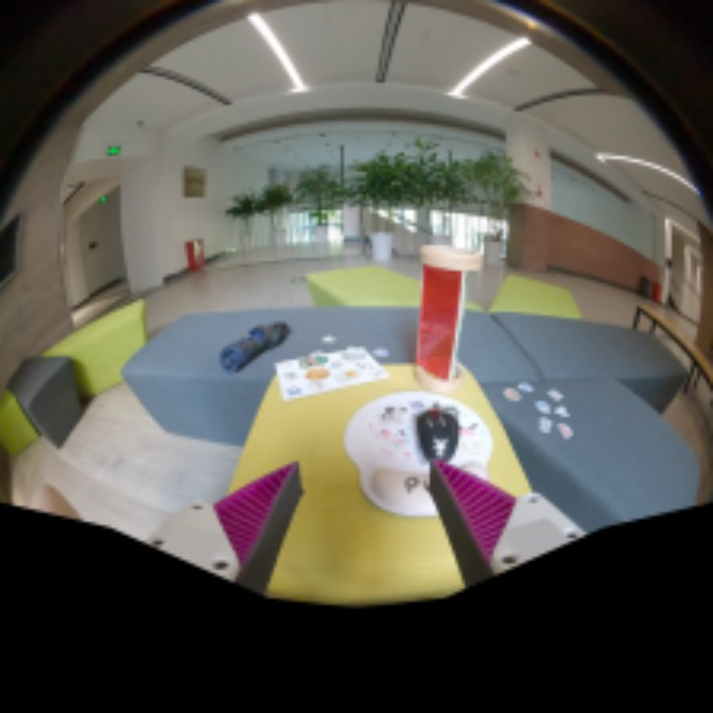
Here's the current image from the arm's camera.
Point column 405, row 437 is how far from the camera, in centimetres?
Roughly 40.5 centimetres.
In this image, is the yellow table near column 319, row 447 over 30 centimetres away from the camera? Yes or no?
Yes.
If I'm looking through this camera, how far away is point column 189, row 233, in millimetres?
Roughly 4394 millimetres.
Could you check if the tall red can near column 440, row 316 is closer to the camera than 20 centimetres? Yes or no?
No.
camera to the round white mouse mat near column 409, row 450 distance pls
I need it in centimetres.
Roughly 38.3 centimetres.
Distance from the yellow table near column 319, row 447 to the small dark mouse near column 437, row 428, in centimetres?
Roughly 17.3 centimetres.
